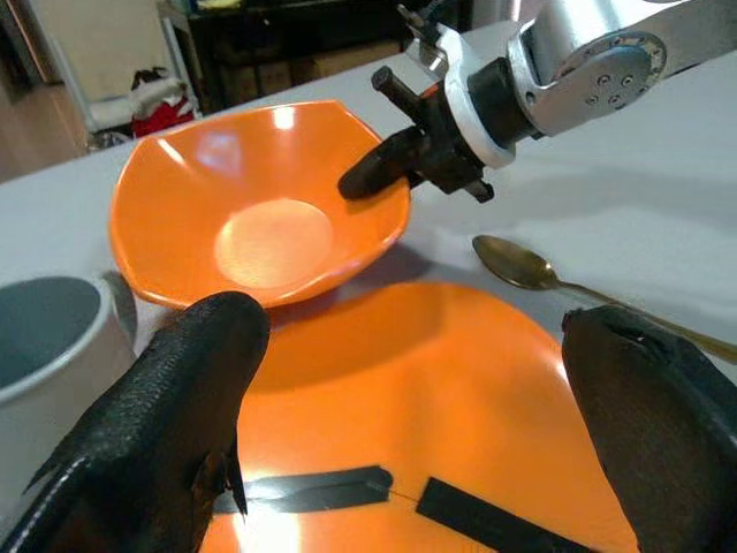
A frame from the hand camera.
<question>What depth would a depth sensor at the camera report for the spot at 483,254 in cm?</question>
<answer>34.0</answer>
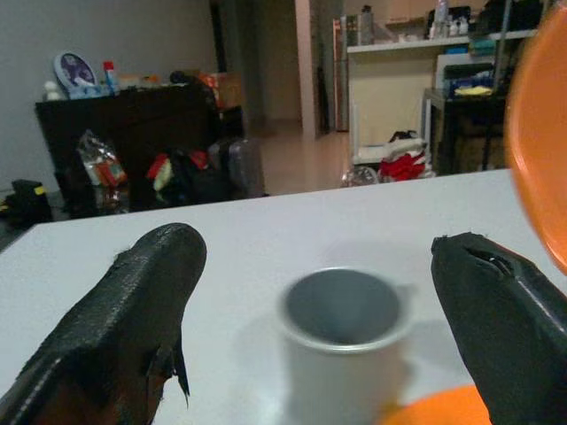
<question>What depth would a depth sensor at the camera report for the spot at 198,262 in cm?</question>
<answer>9.7</answer>
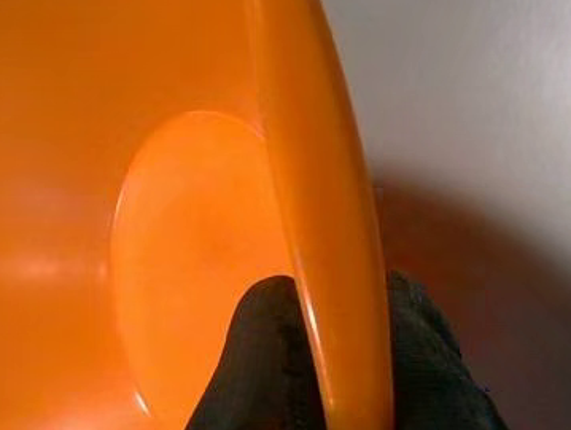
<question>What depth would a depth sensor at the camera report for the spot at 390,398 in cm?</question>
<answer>6.1</answer>
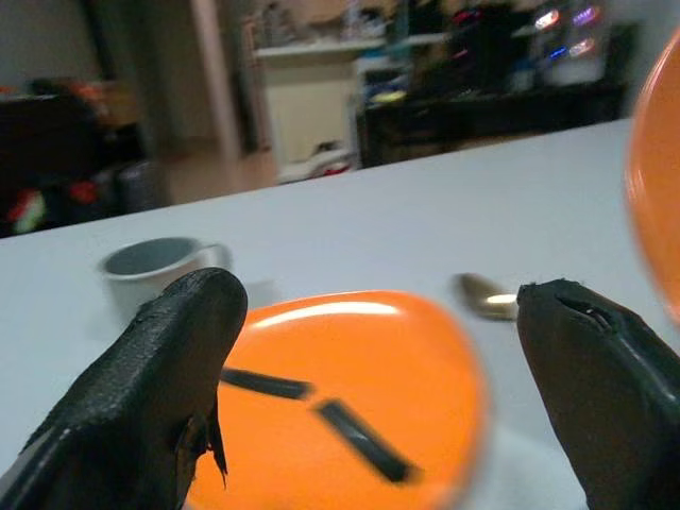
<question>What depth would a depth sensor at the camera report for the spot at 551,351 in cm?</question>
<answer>8.4</answer>
